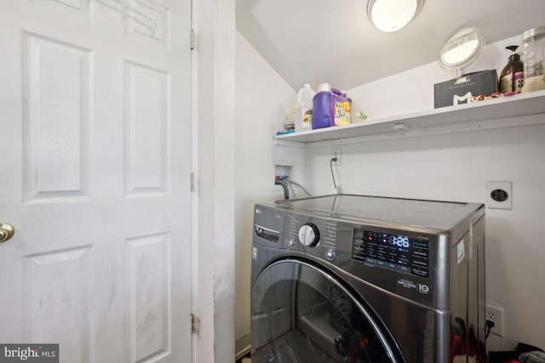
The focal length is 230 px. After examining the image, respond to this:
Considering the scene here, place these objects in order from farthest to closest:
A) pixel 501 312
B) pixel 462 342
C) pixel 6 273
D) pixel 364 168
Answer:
pixel 364 168 → pixel 501 312 → pixel 6 273 → pixel 462 342

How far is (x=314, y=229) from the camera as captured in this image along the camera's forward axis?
0.73 meters

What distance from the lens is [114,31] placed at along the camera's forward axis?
3.28 ft

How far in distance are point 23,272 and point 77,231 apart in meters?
0.20

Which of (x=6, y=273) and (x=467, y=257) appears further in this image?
(x=6, y=273)

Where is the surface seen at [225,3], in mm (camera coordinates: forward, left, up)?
(1105, 232, 873)

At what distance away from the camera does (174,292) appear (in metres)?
1.18

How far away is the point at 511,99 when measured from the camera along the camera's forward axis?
30.7 inches

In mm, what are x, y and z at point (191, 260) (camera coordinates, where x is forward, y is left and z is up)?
(1252, 452, -440)

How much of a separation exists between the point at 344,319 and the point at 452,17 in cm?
135

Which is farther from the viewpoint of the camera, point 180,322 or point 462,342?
point 180,322

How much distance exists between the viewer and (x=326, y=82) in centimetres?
155

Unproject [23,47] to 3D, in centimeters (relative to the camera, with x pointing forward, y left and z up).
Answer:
(82, 90, 49)

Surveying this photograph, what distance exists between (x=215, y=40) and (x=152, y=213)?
908 mm

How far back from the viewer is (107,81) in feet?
3.23

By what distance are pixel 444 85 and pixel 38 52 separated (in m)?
1.68

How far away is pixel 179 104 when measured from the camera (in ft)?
3.93

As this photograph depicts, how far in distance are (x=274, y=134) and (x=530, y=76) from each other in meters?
1.19

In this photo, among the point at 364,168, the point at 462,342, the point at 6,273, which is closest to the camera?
the point at 462,342

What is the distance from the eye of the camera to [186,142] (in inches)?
48.3

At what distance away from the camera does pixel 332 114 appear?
50.5 inches

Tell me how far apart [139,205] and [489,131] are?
1.69 meters

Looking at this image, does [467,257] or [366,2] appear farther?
[366,2]
